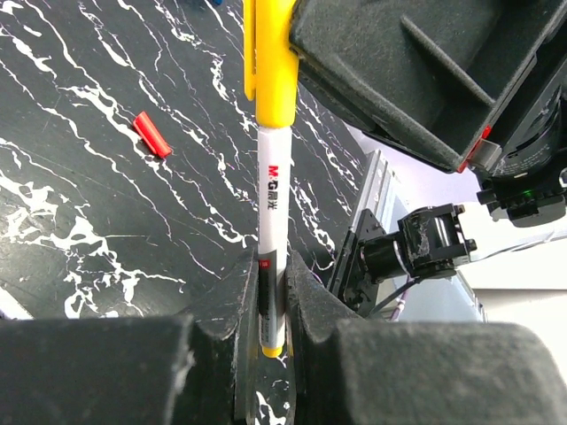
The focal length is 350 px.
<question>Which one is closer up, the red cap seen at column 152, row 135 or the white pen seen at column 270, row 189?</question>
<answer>white pen</answer>
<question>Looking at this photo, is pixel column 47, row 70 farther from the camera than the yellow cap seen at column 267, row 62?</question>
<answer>yes</answer>
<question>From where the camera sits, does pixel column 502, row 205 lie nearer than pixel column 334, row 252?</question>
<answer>yes</answer>
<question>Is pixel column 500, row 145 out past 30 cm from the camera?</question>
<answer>no</answer>
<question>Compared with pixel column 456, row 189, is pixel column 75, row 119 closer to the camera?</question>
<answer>yes</answer>
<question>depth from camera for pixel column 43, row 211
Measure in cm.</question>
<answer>22.8</answer>
